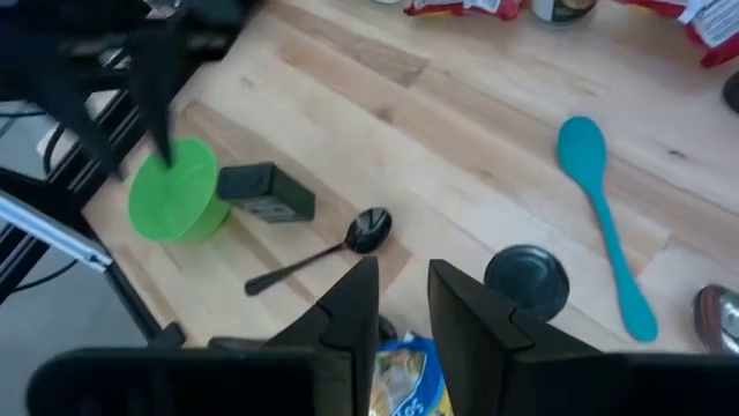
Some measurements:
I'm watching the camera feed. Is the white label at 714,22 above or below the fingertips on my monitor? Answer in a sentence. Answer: In the shot, the white label at 714,22 is above the fingertips.
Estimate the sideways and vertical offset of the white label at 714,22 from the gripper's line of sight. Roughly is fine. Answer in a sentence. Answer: Shift it 24 centimetres to the right and 9 centimetres up.
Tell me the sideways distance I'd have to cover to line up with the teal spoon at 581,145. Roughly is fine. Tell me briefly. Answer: 16 centimetres to the right, roughly.
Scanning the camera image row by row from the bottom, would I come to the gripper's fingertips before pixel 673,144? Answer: Yes.
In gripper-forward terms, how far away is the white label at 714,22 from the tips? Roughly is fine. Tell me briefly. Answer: 21 centimetres from the fingertips.
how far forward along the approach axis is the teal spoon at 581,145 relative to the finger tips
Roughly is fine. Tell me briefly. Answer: 21 centimetres along the approach axis.
